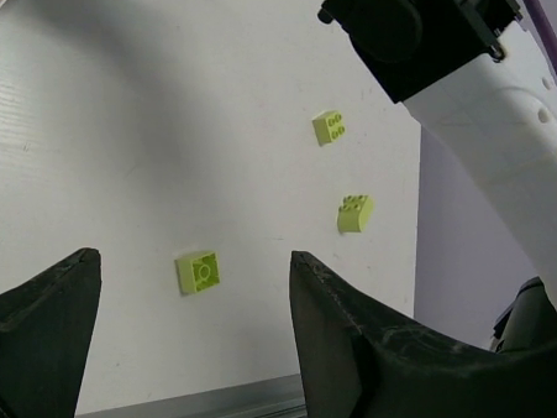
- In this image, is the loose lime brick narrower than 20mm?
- nope
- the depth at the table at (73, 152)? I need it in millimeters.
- approximately 380mm
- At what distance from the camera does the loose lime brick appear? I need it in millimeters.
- approximately 440mm
